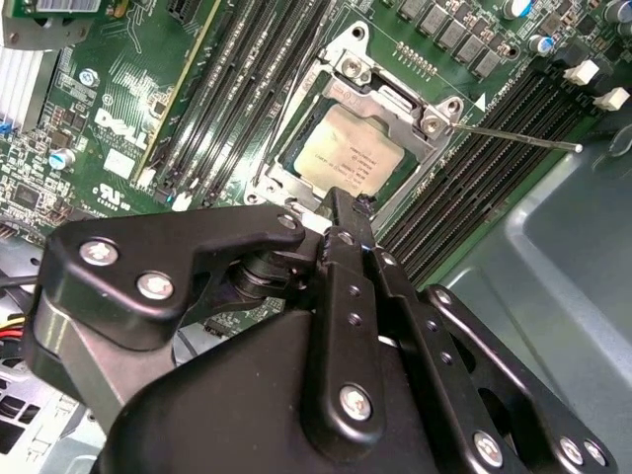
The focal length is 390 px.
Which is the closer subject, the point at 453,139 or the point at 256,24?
the point at 256,24

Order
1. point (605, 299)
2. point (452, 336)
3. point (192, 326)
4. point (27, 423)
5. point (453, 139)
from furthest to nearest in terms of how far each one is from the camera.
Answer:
point (192, 326) > point (27, 423) > point (453, 139) > point (605, 299) > point (452, 336)

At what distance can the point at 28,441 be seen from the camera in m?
0.205

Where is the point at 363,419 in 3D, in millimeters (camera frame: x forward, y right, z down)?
(60, 8, 29)

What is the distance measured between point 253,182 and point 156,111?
0.186ft

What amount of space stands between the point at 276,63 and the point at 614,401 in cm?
18.0

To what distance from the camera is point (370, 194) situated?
19.7 cm

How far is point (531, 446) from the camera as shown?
0.083 m

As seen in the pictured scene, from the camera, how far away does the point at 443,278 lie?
0.747 feet

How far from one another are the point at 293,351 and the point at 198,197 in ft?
0.460

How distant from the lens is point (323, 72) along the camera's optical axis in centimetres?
17.6

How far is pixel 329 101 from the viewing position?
0.179m

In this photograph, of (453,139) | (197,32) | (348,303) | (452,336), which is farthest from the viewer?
(453,139)

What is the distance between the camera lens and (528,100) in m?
0.180

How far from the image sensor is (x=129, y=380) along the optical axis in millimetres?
62

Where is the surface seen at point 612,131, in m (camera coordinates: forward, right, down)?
(0.180, 0.139, -0.048)

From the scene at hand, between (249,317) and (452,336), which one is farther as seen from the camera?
(249,317)

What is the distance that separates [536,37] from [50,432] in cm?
31.4

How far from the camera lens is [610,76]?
0.162 metres

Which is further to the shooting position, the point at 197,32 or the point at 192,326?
the point at 192,326

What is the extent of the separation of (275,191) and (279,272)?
9.5cm

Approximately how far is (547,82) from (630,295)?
0.321 feet

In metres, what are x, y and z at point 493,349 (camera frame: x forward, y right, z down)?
(0.105, 0.048, 0.031)
